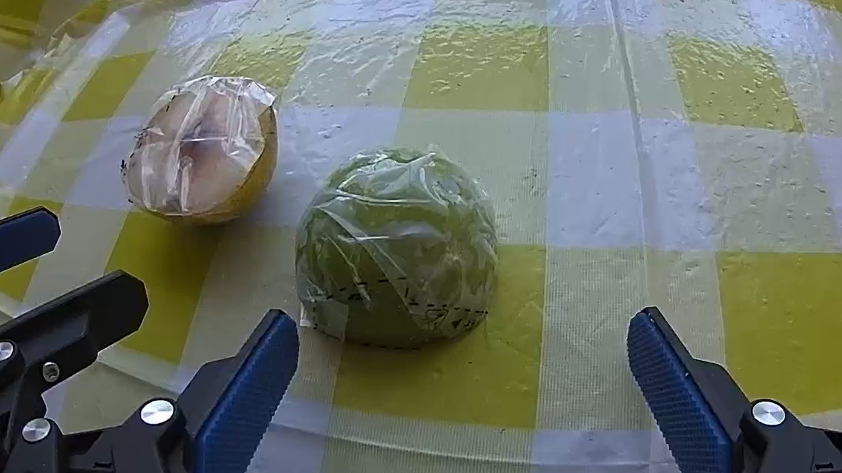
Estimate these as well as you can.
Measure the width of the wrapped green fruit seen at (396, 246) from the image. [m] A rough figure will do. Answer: Around 0.05 metres
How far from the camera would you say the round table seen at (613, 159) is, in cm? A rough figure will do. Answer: Around 16 centimetres
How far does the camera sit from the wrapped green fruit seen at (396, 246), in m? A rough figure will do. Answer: Around 0.11 metres
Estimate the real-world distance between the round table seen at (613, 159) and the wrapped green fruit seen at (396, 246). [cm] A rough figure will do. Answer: Around 9 centimetres
